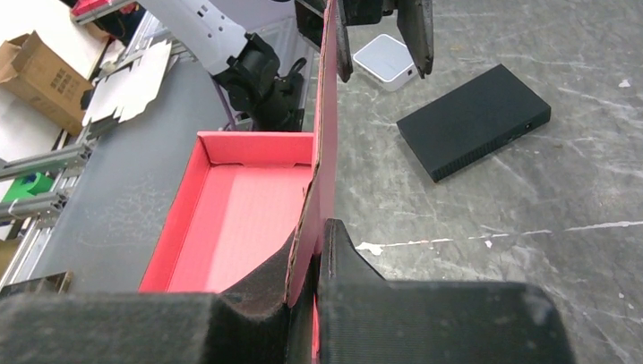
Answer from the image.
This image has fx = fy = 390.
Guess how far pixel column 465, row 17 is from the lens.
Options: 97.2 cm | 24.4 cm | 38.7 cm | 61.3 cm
61.3 cm
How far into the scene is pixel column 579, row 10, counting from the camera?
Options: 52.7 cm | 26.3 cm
52.7 cm
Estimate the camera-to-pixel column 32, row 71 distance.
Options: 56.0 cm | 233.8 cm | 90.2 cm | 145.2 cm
233.8 cm
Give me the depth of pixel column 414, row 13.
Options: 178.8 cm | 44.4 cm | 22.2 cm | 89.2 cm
22.2 cm
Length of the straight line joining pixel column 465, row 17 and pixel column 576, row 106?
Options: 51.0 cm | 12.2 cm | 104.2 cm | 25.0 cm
25.0 cm
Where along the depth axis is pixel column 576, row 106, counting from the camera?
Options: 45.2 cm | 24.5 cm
45.2 cm
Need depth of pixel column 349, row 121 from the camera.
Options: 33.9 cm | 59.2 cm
59.2 cm
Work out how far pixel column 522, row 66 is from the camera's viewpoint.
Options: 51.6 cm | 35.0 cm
51.6 cm
